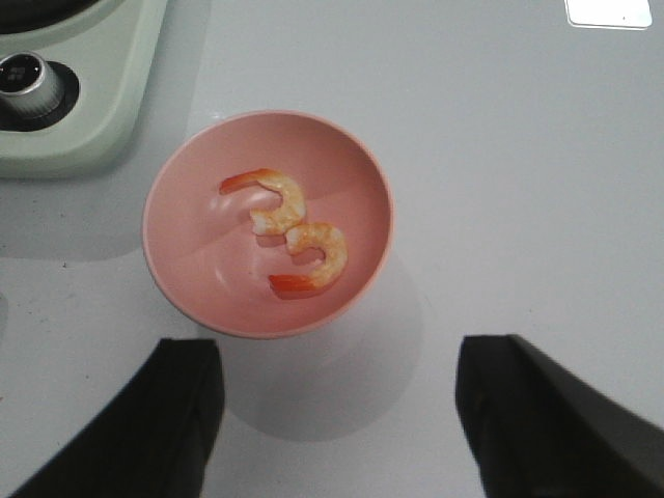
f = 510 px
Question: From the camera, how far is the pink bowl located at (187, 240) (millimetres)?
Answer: about 301 mm

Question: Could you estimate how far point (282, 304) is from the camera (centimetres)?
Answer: about 30.3 cm

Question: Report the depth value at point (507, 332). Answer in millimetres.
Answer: about 307 mm

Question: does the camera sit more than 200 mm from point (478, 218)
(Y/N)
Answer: Y

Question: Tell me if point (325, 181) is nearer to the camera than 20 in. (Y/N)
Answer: Y

